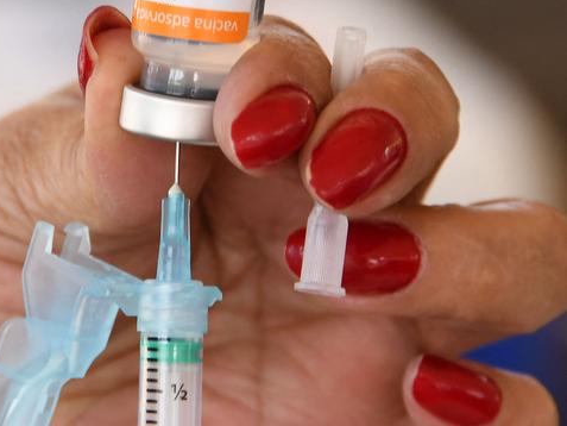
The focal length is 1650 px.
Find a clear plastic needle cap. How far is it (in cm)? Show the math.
Location: (322, 217)
Endpoints: (320, 293), (351, 29)
Apparent size = √((351 - 320)² + (293 - 29)²) = 266 px
Real size ≈ 3.4 cm
Depth = focal length · real size / apparent size = 1650 · 3.4 / 266 = 21.1 cm
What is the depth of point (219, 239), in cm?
24.8
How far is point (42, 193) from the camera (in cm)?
24.3
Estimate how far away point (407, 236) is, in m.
0.221
